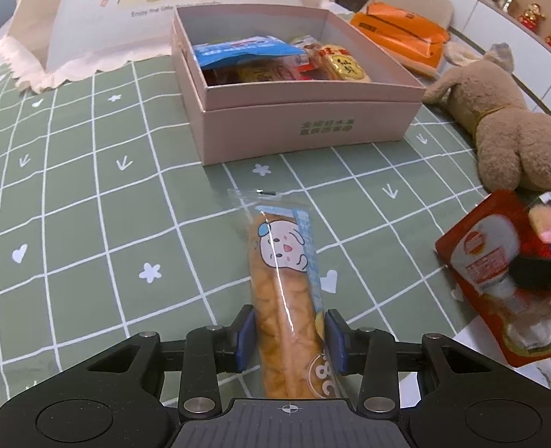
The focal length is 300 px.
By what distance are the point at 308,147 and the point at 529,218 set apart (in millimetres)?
179

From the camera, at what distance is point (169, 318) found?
162 mm

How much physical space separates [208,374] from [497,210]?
0.17 m

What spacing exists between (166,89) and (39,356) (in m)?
0.26

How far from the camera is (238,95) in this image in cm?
18.5

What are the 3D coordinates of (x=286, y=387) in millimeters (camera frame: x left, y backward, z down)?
(-4, -117, 69)

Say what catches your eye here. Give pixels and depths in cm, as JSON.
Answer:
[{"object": "blue packet", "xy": [247, 51], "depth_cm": 22.6}, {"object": "green checked tablecloth", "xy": [84, 218], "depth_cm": 18.7}, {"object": "pink box", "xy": [308, 126], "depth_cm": 23.1}, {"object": "long biscuit pack", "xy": [286, 296], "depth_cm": 14.1}]

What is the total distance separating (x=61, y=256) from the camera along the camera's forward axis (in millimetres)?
169

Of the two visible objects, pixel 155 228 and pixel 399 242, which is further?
pixel 399 242

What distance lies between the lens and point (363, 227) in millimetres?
220

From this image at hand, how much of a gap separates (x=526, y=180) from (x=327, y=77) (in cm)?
24.5

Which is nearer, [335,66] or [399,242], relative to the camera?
[399,242]

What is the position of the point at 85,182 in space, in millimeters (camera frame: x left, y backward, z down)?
(148, -204, -34)

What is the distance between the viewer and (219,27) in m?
0.30

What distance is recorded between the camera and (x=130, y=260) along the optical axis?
17.7 centimetres

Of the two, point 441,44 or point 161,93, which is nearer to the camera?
point 161,93

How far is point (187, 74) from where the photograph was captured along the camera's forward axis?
0.22 m

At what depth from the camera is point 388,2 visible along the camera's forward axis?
1001mm
